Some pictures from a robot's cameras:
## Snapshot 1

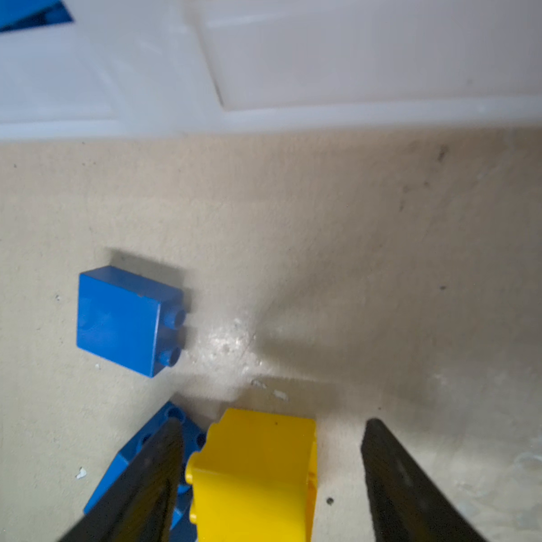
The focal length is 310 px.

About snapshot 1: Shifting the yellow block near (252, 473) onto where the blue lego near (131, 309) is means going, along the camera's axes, 2 inches left, 2 inches up and 1 inch forward.
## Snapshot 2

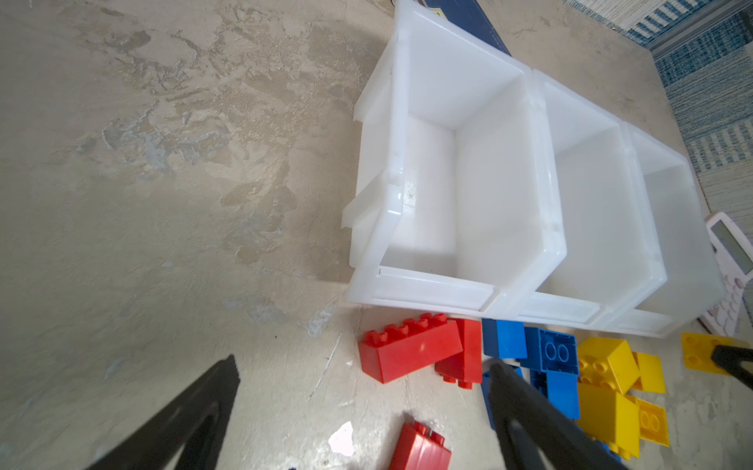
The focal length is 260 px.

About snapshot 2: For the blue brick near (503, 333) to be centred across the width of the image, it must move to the left.
